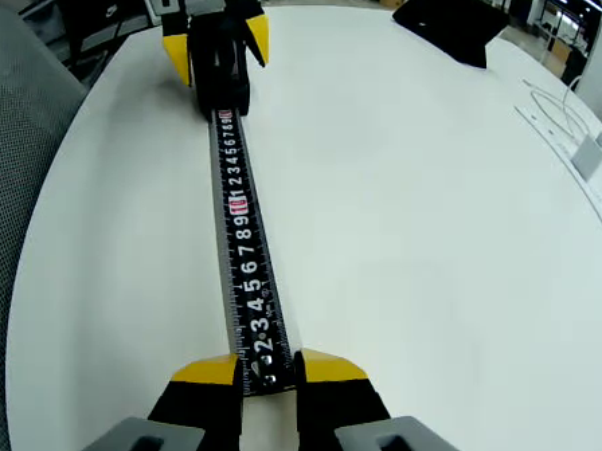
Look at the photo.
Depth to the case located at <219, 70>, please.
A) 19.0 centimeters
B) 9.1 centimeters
A)
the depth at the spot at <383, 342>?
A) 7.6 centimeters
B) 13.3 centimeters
B)
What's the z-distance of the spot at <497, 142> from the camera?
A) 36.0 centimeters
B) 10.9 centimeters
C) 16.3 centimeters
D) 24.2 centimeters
D)
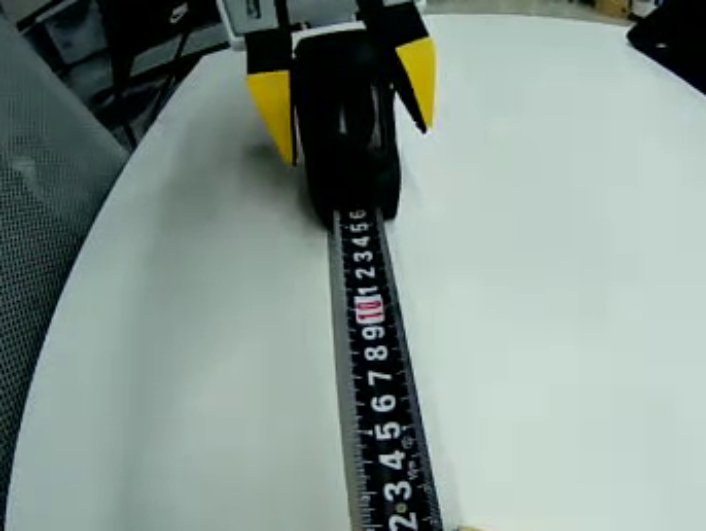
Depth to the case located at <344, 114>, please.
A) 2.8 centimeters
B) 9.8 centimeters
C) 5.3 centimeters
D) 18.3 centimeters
D)
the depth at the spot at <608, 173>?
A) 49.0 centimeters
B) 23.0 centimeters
B)
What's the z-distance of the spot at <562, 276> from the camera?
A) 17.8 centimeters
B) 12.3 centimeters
A)
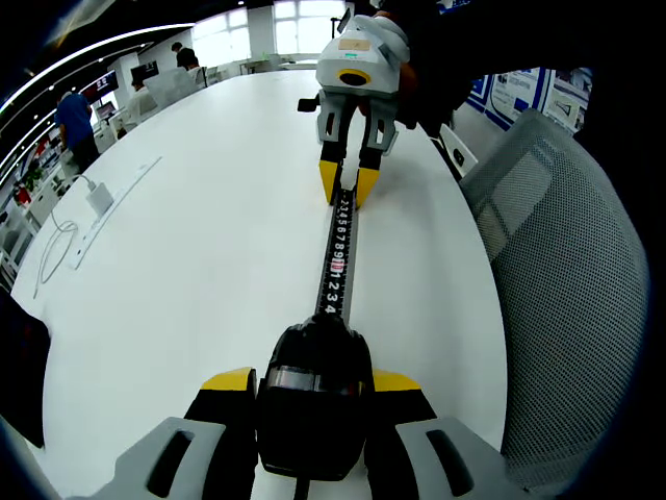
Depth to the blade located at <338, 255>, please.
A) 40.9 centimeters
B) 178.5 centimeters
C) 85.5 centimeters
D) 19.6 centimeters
D)
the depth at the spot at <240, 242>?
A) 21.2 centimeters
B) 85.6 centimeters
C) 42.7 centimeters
A)
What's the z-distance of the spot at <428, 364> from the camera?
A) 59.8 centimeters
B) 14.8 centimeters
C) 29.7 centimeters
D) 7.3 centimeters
B)
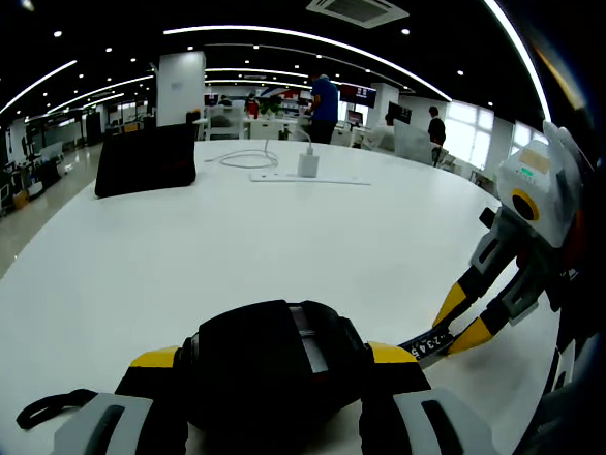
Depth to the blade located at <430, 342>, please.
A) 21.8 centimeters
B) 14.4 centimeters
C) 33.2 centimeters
B)
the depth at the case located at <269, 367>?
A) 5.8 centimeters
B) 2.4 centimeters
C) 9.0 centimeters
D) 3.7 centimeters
A)
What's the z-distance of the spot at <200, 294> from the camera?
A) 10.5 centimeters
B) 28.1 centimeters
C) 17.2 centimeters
C)
